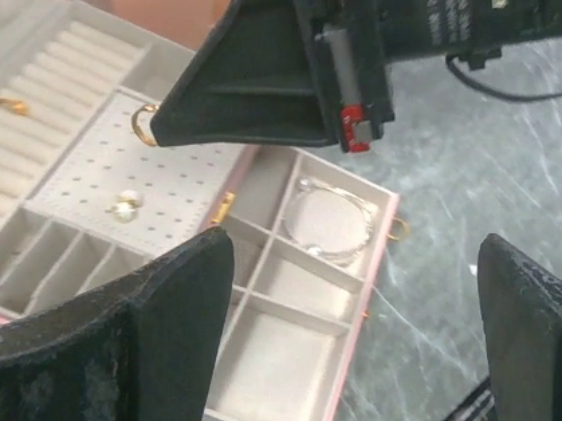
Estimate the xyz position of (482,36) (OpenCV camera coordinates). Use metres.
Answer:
(0.069, -0.060, 0.189)

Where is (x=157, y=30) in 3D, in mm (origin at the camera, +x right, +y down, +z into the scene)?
(-102, -152, 500)

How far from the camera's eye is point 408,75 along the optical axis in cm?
60.8

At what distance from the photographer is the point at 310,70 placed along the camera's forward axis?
0.669 feet

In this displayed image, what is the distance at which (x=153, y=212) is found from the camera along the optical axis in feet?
1.273

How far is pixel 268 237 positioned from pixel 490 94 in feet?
1.072

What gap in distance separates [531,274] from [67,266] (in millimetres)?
308

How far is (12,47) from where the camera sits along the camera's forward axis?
42.3 centimetres

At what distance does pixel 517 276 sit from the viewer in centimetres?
10.4

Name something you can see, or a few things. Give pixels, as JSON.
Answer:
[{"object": "thin bracelet", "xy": [331, 220]}]

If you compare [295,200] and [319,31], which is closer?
[319,31]

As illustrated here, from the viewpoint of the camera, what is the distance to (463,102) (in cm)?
60.6

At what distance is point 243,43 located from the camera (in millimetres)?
213

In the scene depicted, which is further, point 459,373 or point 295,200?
point 295,200

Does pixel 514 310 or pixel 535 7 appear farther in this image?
pixel 535 7

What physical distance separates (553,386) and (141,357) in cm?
6.4

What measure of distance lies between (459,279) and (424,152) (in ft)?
0.444

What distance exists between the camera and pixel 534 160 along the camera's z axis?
585 mm
